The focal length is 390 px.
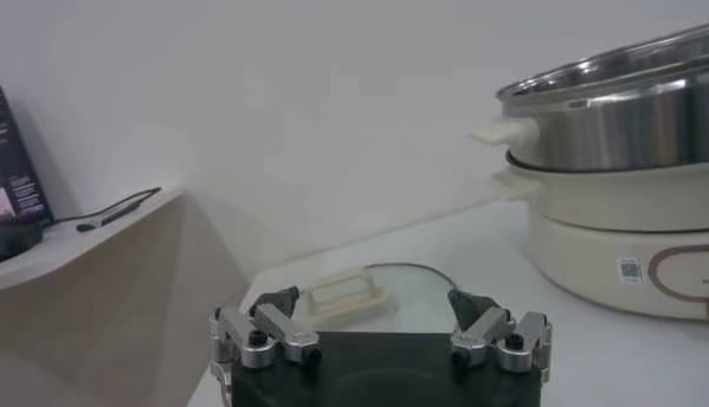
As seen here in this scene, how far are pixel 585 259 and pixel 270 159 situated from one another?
535mm

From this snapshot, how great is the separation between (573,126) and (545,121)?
0.090 ft

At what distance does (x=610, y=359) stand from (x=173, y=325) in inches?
30.64

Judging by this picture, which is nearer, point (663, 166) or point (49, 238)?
point (663, 166)

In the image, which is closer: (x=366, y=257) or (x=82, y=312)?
(x=366, y=257)

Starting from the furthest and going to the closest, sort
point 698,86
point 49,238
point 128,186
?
1. point 128,186
2. point 49,238
3. point 698,86

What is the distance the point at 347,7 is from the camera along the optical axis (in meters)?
0.657

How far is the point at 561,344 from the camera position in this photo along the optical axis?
362 millimetres

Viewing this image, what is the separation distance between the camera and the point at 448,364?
14.6 centimetres

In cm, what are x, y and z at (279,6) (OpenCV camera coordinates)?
(-12.6, -33.2, 65.3)

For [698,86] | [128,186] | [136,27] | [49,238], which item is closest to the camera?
[698,86]

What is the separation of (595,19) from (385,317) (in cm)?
61.1

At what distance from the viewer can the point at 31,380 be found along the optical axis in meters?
0.831

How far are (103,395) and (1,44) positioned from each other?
0.714m

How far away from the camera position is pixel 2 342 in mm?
805

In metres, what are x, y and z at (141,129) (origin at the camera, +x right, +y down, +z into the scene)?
(-0.384, -0.133, 0.702)

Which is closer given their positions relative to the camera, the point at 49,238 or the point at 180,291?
the point at 49,238

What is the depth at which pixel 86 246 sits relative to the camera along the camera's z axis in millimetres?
476

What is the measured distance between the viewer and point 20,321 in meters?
0.794

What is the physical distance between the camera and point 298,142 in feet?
2.352

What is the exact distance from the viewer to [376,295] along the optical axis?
0.517 meters

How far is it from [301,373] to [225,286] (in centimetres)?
70.3

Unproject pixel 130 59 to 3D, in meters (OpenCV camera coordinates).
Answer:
(-0.386, -0.248, 0.670)
